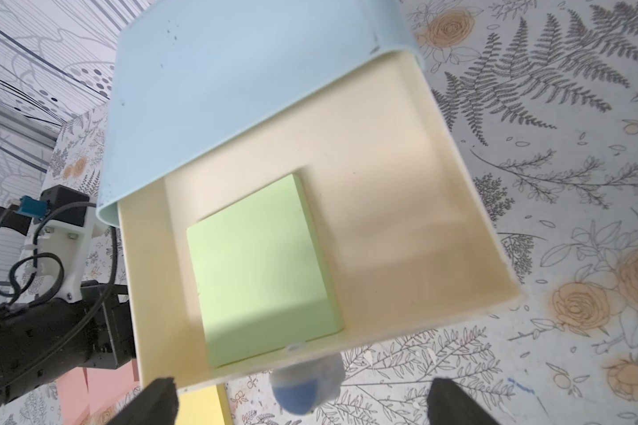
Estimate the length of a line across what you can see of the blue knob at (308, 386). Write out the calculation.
Physical size ≈ 3.2 cm
Opposite edges: (274, 396), (344, 377)
Size in pixels = √((344 - 274)² + (396 - 377)²) = 73 px
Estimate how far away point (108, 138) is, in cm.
17.0
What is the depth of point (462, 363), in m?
0.20
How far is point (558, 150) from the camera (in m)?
0.21
